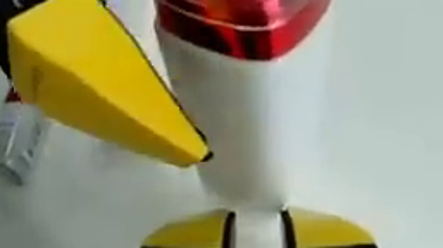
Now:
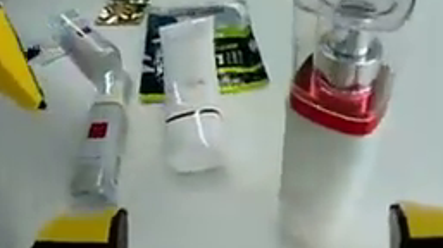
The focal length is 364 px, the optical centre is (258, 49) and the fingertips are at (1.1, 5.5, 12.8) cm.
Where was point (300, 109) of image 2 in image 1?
[176, 27]
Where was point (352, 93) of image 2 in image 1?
out of view
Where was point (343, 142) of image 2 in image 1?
[247, 73]
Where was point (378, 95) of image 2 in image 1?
out of view
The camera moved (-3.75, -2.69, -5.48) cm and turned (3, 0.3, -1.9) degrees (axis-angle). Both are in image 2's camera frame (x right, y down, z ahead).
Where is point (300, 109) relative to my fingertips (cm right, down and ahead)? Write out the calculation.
Match in image 1: (176, 27)
Lens distortion: small
Corrected for the turn = (176, 27) rotated by (-3, -0.3, 1.9) degrees = (175, 43)
Parallax in x = 175 - 300 = -125 px
Pixels from centre = 175 - 258 = -83 px
Depth = (focal length * move right - pixels from centre * move ahead) / parallax = (364 * (-3.75) - (-83) * (-5.48)) / (-125) = (-1365 - 454.84) / (-125) = -1819.84 / (-125) = 14.6 cm
Right of the camera = (x - centre x) * depth / focal length = (300 - 258) * 14.6 / 364 = 1.7 cm
Down from the camera = (y - centre y) * depth / focal length = (109 - 49) * 14.6 / 364 = 2.4 cm
Offset = (right, down, depth) - fingertips = (1.7, 2.4, 14.6) - (1.1, 5.5, 12.8) = (0.6, -3.1, 1.8) cm
Would the fingertips close on that exact spot? no
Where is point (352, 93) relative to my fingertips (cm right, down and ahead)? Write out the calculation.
Match in image 1: out of view, so can't triangulate
Depth ≈ 13.3 cm
Right of the camera = (x - centre x) * depth / focal length = (352 - 258) * 13.3 / 364 = 3.4 cm
Down from the camera = (y - centre y) * depth / focal length = (93 - 49) * 13.3 / 364 = 1.6 cm
Offset = (right, down, depth) - fingertips = (3.4, 1.6, 13.3) - (1.1, 5.5, 12.8) = (2.3, -3.9, 0.5) cm
Would the fingertips close on that exact spot? no
